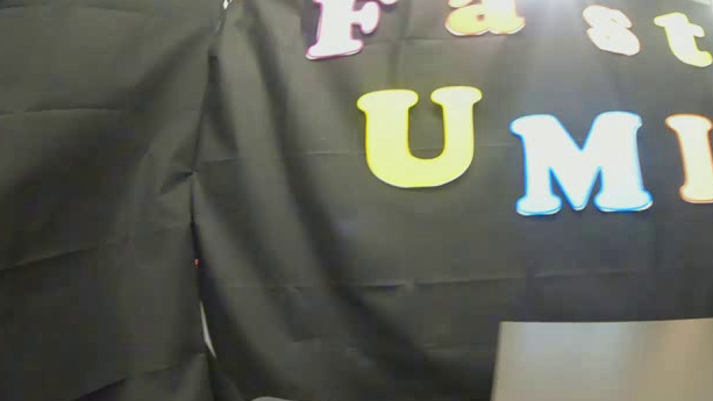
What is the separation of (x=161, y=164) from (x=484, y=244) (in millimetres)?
908

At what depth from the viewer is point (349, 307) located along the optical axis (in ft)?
3.171

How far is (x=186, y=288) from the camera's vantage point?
3.107 feet

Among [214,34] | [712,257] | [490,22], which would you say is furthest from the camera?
[214,34]

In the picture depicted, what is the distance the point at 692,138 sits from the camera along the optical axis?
739mm

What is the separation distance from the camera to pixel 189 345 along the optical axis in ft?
2.957

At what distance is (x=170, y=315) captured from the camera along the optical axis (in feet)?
2.894

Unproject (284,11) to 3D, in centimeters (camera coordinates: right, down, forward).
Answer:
(-29.1, -73.3, 112.5)

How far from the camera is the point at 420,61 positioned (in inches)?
40.86

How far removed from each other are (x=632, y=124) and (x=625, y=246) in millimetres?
391

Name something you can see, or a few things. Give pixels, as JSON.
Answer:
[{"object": "black cloth wall", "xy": [56, 238]}]

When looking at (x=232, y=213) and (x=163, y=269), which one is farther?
(x=232, y=213)

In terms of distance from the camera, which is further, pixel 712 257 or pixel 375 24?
pixel 375 24

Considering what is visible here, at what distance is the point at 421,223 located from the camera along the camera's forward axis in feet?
3.172

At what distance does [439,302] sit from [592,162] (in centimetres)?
58.8

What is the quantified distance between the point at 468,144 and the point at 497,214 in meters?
0.228

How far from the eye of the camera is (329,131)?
41.11 inches

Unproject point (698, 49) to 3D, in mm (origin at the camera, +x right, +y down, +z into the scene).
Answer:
(1000, -651, 764)
